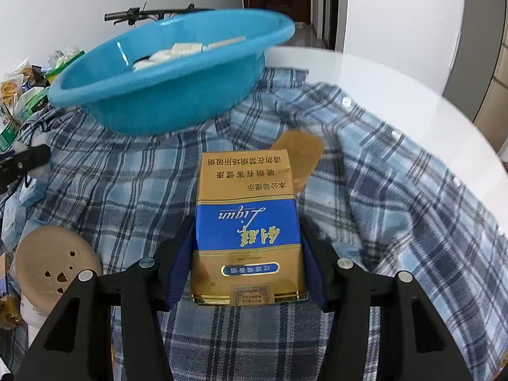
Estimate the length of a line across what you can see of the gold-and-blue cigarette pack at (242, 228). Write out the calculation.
Real span ≈ 5.2 cm
Edges: (196, 230), (298, 226)
Apparent span = √((298 - 196)² + (230 - 226)²) = 102 px
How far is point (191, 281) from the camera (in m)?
0.093
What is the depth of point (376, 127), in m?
0.224
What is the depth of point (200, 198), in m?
0.115
